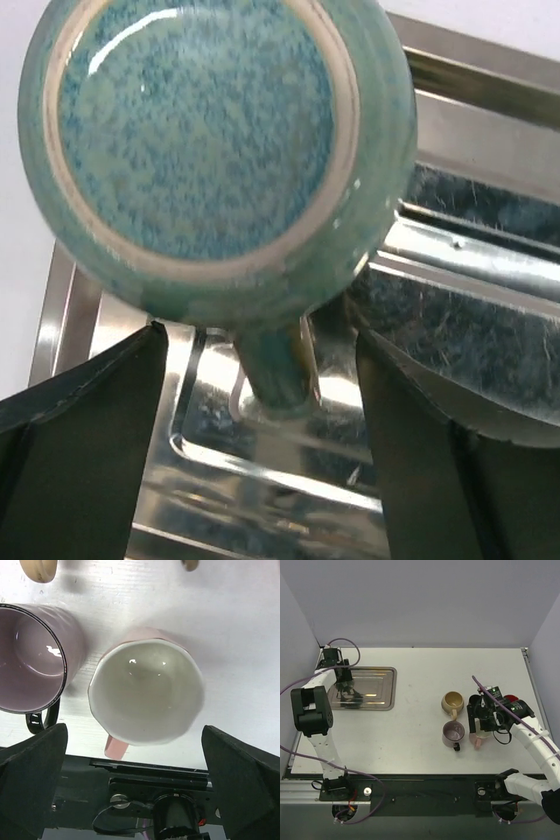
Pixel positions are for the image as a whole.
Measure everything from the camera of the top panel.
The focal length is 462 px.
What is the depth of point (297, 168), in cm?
10.2
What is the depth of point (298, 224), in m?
0.10
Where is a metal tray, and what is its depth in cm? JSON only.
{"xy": [510, 292], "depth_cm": 18.5}
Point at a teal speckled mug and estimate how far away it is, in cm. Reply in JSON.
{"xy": [213, 128], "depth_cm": 10.2}
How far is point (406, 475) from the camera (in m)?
0.09
